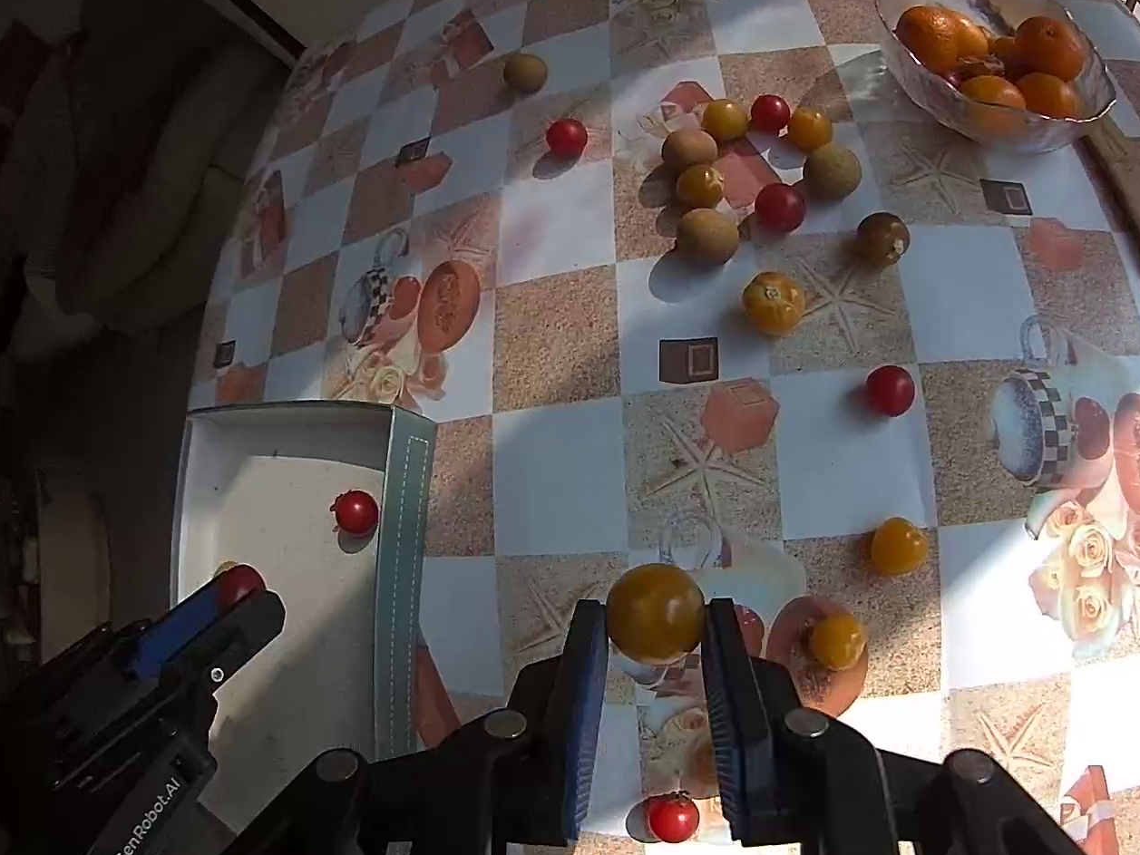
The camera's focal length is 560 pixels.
### Swinging the camera right or left would put the red tomato at <778, 204> closer to the centre of view. Which is it?
right

### Switching sharp focus from the red tomato at <778, 204> to the fruit at <657, 605>, should the focus distance move nearer or farther?
nearer

